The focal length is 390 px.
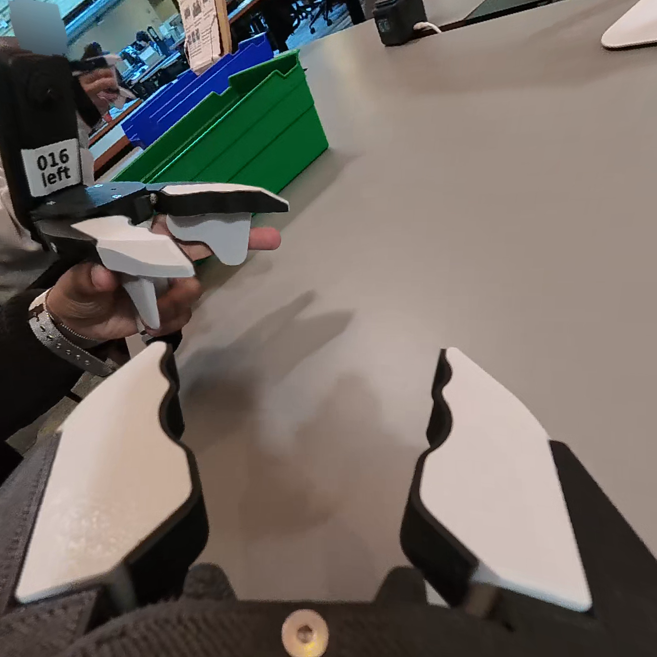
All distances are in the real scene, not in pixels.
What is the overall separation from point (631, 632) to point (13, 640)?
0.085 metres

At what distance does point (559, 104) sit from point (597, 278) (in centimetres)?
19.2

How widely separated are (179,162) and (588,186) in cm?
35.7

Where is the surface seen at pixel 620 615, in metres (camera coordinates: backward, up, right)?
(-0.055, -0.042, 0.042)

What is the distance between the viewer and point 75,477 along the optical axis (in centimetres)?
7.1

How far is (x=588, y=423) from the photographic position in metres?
0.161

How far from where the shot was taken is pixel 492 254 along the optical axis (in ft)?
0.830

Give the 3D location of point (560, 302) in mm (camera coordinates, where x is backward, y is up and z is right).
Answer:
(-207, 11, 116)

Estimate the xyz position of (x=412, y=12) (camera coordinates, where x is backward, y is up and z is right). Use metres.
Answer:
(-0.620, 0.446, 0.118)

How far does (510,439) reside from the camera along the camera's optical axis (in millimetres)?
88

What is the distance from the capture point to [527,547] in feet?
0.211

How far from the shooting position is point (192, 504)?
67 mm

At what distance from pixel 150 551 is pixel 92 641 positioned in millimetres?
16

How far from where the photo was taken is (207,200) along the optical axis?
0.905 feet

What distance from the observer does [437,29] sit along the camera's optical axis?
0.589 meters

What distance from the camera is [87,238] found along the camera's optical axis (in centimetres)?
20.3
